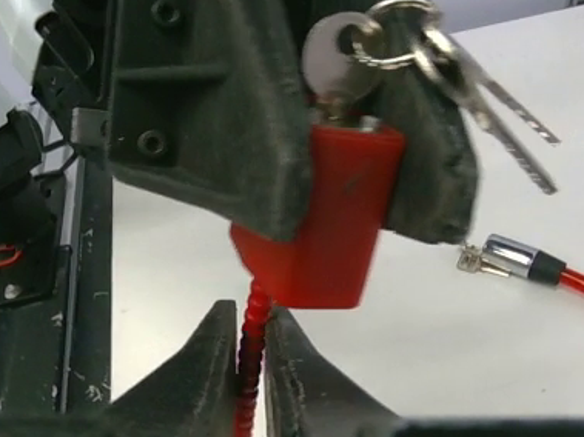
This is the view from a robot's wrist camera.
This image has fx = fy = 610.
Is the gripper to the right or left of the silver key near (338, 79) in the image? left
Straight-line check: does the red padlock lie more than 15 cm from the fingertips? no
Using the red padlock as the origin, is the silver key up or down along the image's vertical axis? up
